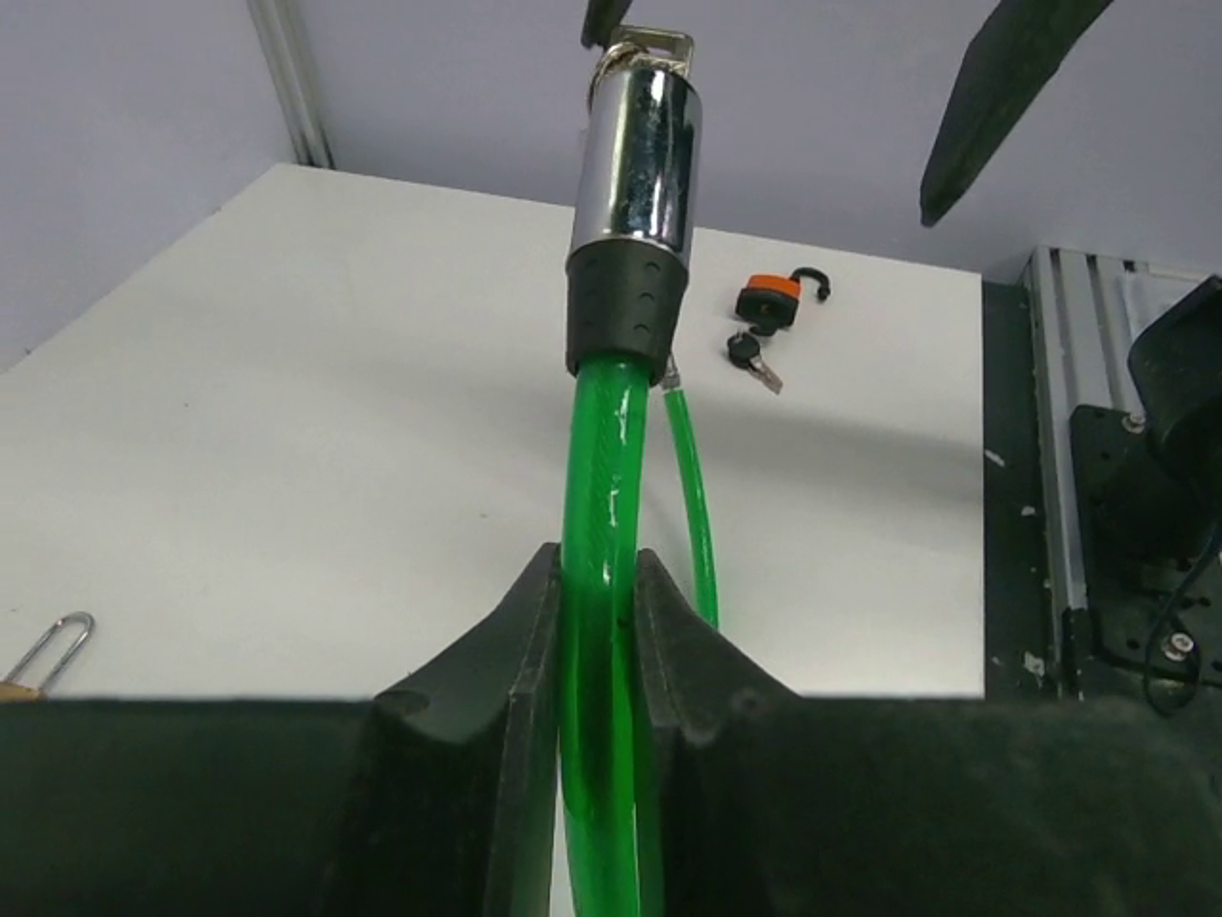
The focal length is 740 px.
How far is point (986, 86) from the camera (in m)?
0.151
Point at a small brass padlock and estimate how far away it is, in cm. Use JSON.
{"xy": [86, 621], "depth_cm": 40.7}
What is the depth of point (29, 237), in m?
0.545
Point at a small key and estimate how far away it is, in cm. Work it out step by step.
Pixel: (739, 348)
Edges: (730, 338), (780, 388)
Apparent size = sqrt((780 - 730)^2 + (388 - 338)^2) = 71 px
Real size: about 5.4 cm
Distance = focal length * real size / apparent size = 740 * 5.4 / 71 = 56.3 cm
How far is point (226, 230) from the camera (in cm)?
68.2
